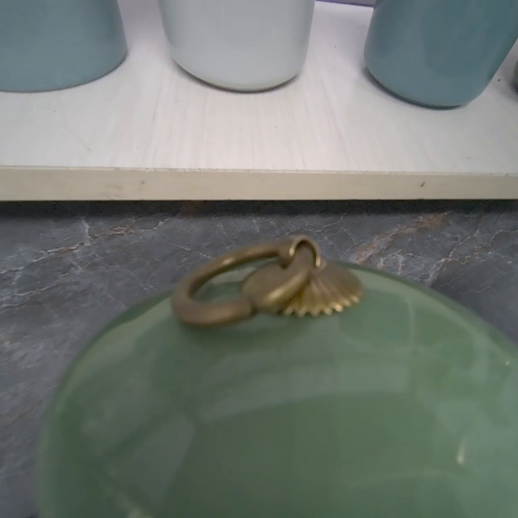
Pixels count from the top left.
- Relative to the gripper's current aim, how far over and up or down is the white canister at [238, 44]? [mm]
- Left: 23 mm and up: 108 mm.
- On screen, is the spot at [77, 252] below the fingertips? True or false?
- False.
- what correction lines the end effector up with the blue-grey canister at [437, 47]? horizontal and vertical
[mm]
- Right: 71 mm and up: 108 mm.
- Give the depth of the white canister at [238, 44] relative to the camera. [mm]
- 128 mm.
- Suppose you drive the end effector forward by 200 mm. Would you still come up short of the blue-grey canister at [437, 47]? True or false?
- False.
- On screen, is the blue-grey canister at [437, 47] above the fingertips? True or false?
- True.
